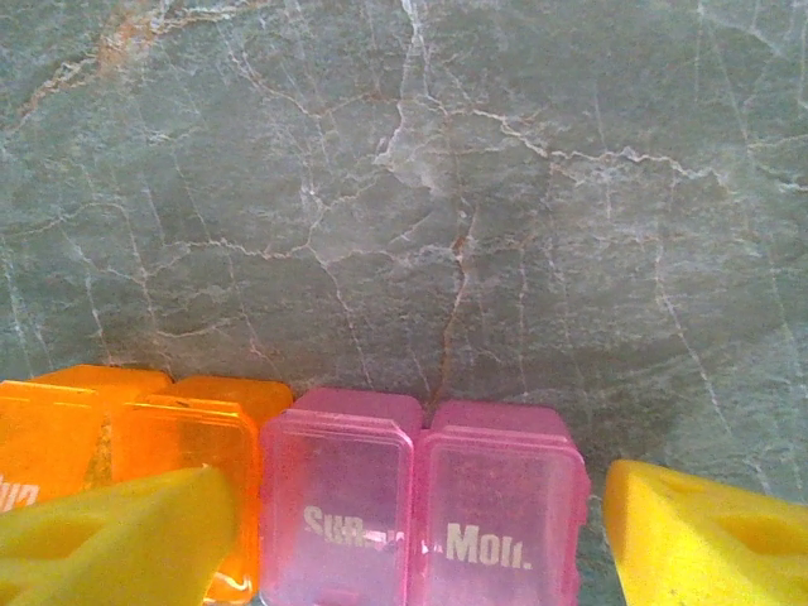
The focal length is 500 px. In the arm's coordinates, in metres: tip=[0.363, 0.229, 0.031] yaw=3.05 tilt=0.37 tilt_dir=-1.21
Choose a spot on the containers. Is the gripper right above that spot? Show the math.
Containers: pixel (422, 505)
Going straight down, the gripper lands at: (411, 484)
Offset right in the image ≈ 0.003 m
Offset up in the image ≈ 0.000 m
Image right, in the arm's axes = (cos(yaw), sin(yaw)) = (cos(3.05), sin(3.05)) = (-0.996, 0.091)
Image up, in the arm's axes = (-sin(yaw), cos(yaw)) = (-0.091, -0.996)
Move = offset right × image right + offset up × image up = 0.003 × (-0.996, 0.091) + 0.000 × (-0.091, -0.996) = (-0.003, 0.000) m
Goal = tip + move = (0.363, 0.229) + (-0.003, 0.000) = (0.360, 0.229) m
Length of the move = √((-0.003)² + 0.000²) = 0.003 m
Lined up (within 0.02 m)? 0.003 < 0.02, so yes
